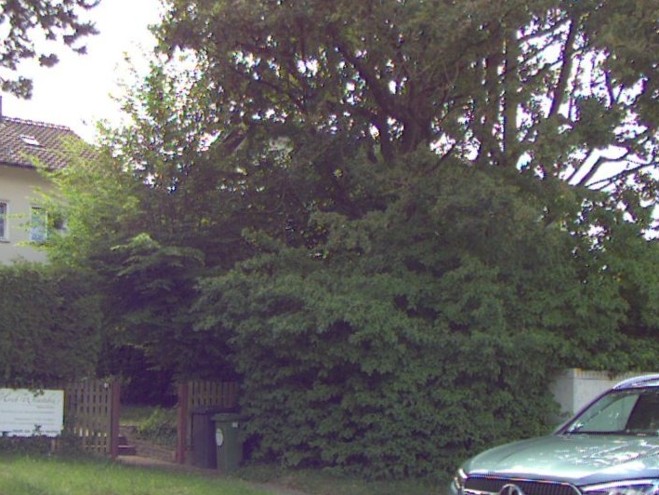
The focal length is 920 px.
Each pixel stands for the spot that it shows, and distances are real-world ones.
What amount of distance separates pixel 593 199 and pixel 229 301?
6695 mm

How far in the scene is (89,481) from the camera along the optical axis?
9.98m

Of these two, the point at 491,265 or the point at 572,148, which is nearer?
the point at 491,265

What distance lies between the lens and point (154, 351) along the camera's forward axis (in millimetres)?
16533

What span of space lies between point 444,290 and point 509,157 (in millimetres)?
2174

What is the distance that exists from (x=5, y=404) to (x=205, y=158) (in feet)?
17.5

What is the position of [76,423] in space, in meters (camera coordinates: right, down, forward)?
(-4.15, 2.77, 14.56)

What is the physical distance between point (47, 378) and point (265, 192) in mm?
4861

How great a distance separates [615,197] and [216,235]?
251 inches

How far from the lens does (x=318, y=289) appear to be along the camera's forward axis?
40.8 feet

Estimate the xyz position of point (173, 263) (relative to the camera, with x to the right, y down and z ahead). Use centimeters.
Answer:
(-257, 23, 1502)

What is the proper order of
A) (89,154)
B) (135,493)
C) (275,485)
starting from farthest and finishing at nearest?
(89,154), (275,485), (135,493)

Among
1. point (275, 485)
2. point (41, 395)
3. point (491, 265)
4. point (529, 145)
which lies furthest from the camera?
point (41, 395)

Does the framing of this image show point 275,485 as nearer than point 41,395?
Yes

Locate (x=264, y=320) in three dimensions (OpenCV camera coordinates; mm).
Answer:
(-914, 970, 12931)

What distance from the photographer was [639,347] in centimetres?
1397

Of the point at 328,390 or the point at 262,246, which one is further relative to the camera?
the point at 262,246

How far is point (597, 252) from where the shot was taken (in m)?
13.7

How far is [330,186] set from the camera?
1644cm

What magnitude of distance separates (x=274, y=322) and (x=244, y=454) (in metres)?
3.23

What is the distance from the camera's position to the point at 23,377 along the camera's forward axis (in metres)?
14.2

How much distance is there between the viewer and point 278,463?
43.8 ft

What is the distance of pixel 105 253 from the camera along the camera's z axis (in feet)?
51.7
